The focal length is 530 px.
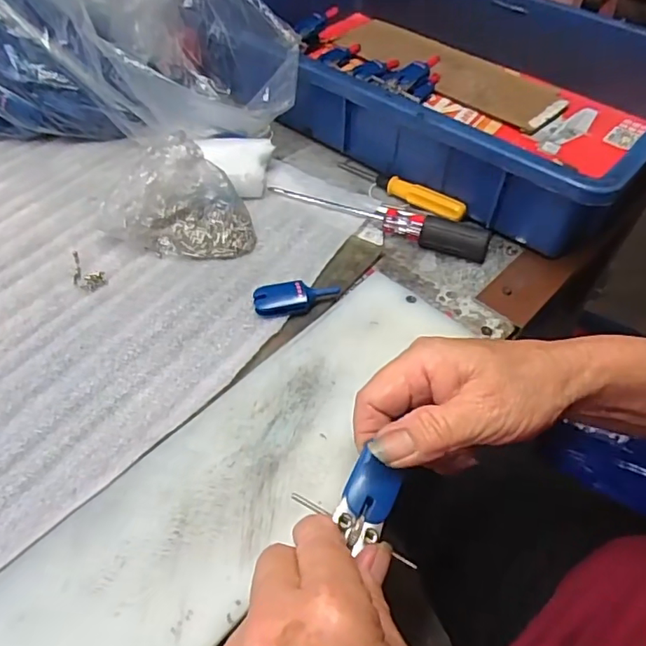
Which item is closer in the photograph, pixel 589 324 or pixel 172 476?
pixel 172 476

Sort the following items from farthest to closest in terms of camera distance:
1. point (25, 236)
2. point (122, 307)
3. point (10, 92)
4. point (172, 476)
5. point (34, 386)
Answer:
point (10, 92) → point (25, 236) → point (122, 307) → point (34, 386) → point (172, 476)

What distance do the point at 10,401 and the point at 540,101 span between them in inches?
21.43

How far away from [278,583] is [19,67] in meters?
0.454

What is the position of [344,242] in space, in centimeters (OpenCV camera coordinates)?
(1.6, -6.0, 40.0)

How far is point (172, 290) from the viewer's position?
1.200 feet

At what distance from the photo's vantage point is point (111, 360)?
1.066 ft

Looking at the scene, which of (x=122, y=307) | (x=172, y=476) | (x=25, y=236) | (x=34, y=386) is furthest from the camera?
(x=25, y=236)

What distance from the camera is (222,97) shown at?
1.688 ft

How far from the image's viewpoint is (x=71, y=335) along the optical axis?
33.5 cm

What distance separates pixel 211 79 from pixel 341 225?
8.67 inches

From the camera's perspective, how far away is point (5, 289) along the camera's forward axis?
35.8 cm

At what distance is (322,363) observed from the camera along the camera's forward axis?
0.323 metres

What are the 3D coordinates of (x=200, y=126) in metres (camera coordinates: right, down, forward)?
(-0.105, -0.168, 0.456)

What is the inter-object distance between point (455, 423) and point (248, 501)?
112 millimetres

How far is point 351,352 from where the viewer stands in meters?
0.329

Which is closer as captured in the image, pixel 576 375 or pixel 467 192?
pixel 576 375

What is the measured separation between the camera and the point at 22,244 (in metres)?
0.387

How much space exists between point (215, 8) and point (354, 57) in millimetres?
187

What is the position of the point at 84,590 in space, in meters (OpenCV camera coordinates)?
(-0.106, 0.119, 0.235)

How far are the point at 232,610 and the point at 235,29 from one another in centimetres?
45.0

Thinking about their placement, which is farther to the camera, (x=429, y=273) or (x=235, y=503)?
(x=429, y=273)

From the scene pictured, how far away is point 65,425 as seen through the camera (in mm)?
294
